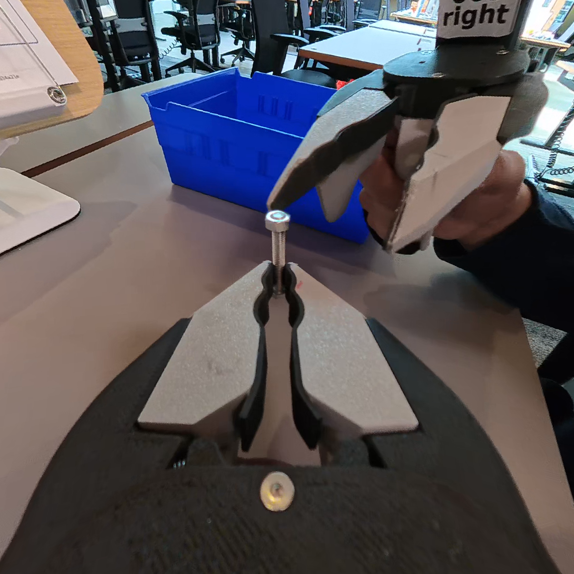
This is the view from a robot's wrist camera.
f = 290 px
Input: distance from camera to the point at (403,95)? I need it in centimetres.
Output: Measured from the camera, the point at (403,95) is 16.4 cm away.
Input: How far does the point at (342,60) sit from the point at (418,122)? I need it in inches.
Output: In the real scene, the point at (418,122) and the point at (342,60) are separated by 66.9 in, point to point.
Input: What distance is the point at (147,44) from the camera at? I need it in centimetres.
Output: The distance between the lens and the point at (147,44) is 255.3 cm.
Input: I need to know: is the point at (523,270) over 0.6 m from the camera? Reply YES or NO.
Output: NO
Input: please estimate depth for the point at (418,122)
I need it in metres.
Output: The point at (418,122) sits 0.171 m from the camera.
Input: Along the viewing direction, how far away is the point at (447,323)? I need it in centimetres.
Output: Seen from the camera, the point at (447,323) lies at a depth of 27.3 cm.
